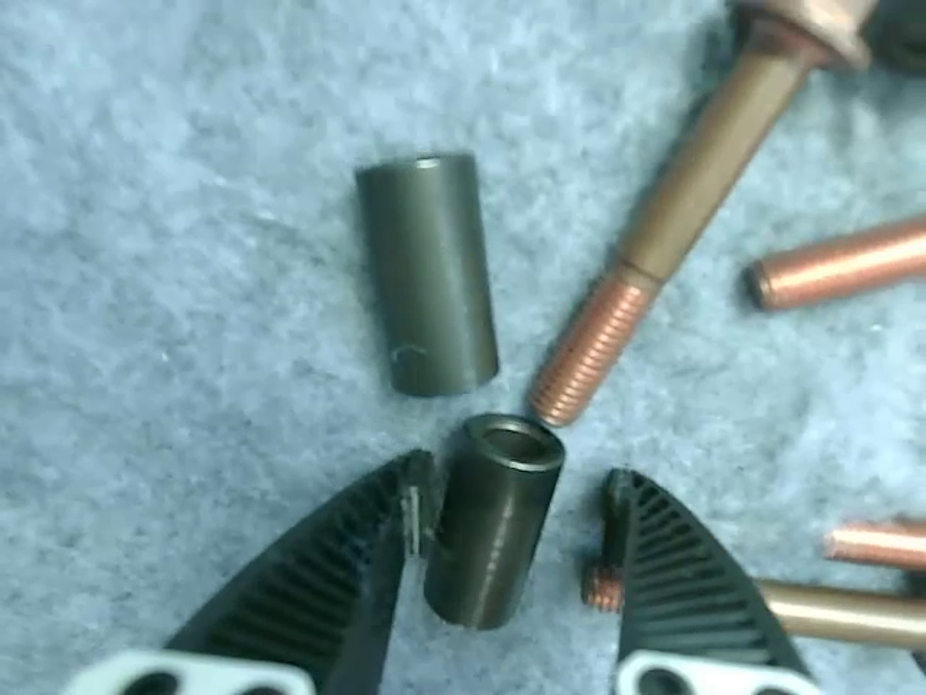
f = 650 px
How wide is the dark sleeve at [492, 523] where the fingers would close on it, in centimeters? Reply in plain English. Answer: Measured across, the dark sleeve at [492, 523] comes to 1.7 centimeters.
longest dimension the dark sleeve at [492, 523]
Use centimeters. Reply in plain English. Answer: The span of the dark sleeve at [492, 523] along its longest direction is 3.8 centimeters.
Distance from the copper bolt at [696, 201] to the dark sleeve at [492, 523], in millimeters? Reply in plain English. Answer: A string stretched from the dark sleeve at [492, 523] to the copper bolt at [696, 201] would measure 59 millimeters.
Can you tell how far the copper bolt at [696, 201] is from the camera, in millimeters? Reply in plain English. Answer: The depth of the copper bolt at [696, 201] is 94 millimeters.
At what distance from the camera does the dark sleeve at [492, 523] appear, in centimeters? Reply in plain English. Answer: The dark sleeve at [492, 523] sits 10.7 centimeters from the camera.
